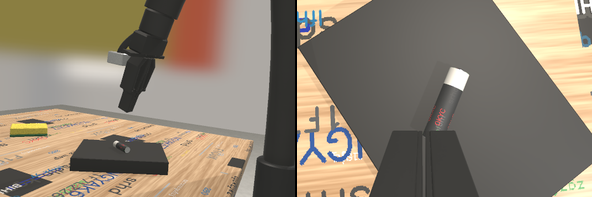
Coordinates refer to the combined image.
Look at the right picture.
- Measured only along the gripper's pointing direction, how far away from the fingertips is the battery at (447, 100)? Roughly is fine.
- Close to 8 cm.
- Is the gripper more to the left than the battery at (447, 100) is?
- yes
